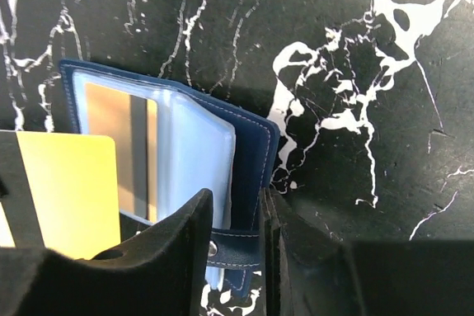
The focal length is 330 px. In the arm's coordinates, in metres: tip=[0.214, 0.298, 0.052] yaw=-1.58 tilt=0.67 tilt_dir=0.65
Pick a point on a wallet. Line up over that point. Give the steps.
Wallet: pixel (185, 142)
Where the gripper would land: (244, 184)
Error right in the picture: about -0.033 m
Error up in the picture: about 0.018 m
Picture right, in the arm's axes = (cos(yaw), sin(yaw)) = (cos(-1.58), sin(-1.58)) = (-0.009, -1.000)
Picture up, in the arm's axes = (-sin(yaw), cos(yaw)) = (1.000, -0.009)
Move = error right * picture right + error up * picture up = -0.033 * (-0.009, -1.000) + 0.018 * (1.000, -0.009) = (0.018, 0.033) m
New position = tip + move = (0.214, 0.298) + (0.018, 0.033) = (0.232, 0.331) m
Length of the move = sqrt(0.018^2 + 0.033^2) = 0.038 m
Lined up before the move (within 0.02 m)? 0.038 >= 0.02, so no
